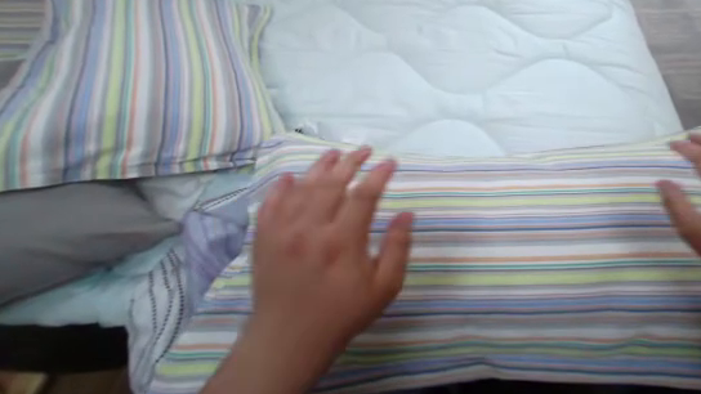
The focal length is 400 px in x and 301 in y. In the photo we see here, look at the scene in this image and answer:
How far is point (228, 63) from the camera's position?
0.750 metres

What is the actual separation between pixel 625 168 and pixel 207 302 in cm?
52.6

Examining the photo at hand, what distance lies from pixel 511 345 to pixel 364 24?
89.3cm

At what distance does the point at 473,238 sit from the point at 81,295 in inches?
21.67

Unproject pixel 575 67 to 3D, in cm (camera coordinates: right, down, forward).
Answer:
(45.5, -34.0, 69.4)

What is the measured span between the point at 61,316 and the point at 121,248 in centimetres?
13.7

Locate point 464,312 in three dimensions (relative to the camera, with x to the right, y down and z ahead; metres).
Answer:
(0.118, 0.151, 0.439)

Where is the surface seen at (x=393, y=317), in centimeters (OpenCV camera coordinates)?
(4.9, 15.4, 45.7)

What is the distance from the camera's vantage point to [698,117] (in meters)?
1.021

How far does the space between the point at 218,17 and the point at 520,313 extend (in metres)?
0.914

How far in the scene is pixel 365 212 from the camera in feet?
0.977

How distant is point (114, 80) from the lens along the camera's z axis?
669 mm

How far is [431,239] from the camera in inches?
16.98

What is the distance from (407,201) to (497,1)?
79.7 centimetres

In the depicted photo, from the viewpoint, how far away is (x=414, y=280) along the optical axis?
1.442 feet

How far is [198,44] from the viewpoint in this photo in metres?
0.749

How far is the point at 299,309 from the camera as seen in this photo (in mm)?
301

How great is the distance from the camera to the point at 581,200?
41.2 centimetres
